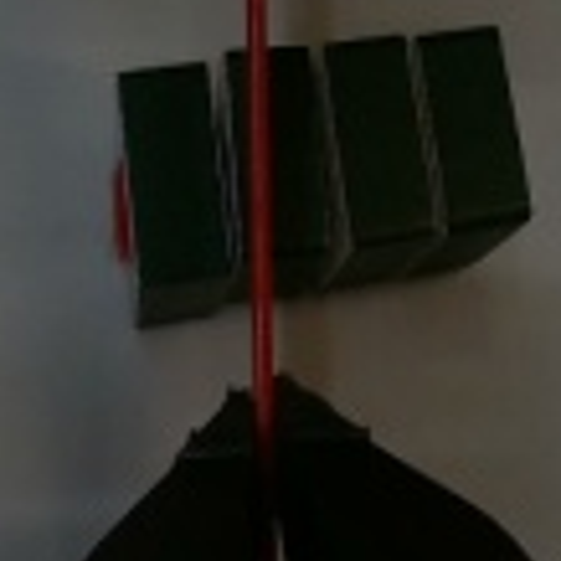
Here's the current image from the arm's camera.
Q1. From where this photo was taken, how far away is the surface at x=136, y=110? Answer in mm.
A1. around 155 mm

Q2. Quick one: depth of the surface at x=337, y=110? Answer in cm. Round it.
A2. around 16 cm

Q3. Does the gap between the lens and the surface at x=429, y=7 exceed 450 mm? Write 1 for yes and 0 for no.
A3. 0

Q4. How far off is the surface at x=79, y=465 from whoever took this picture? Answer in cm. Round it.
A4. around 17 cm

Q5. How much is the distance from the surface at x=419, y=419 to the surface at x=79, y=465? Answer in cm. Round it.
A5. around 8 cm

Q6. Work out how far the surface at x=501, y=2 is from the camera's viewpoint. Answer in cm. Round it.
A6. around 21 cm

